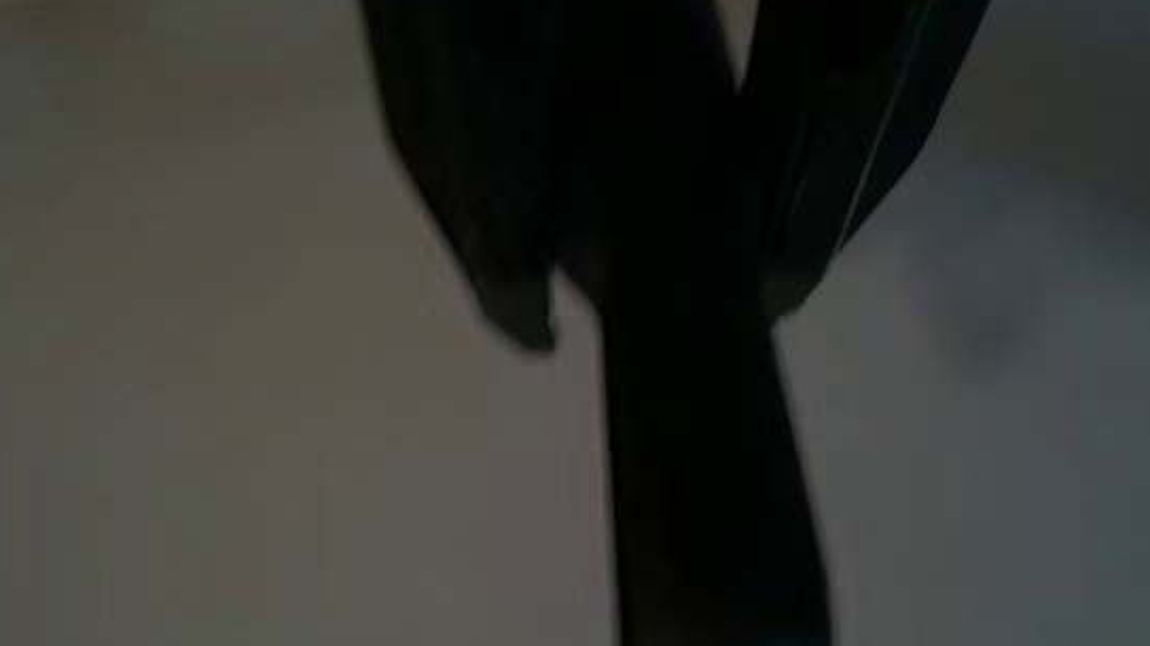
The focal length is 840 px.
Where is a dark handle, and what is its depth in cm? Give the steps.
Position in the image: (689, 543)
Opposite edges: (615, 541), (814, 529)
Size in the image = √((814 − 615)² + (541 − 529)²) = 199 px
Physical size ≈ 1.4 cm
Depth = focal length × physical size ÷ size in the image = 840 × 1.4 ÷ 199 = 5.9 cm
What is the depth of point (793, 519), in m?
0.060
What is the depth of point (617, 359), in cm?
6.6
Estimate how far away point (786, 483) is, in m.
0.061
